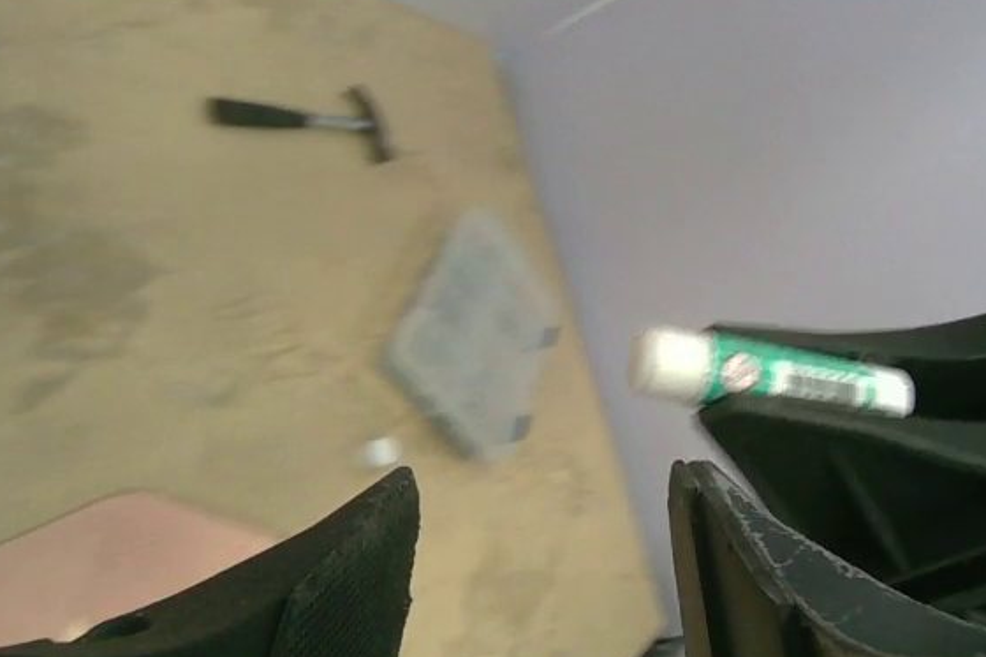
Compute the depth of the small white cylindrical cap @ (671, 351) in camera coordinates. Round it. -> ~7 inches
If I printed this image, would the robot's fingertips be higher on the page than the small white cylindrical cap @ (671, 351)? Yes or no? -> No
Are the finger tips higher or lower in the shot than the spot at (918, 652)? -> Higher
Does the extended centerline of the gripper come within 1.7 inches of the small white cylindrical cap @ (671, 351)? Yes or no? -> Yes
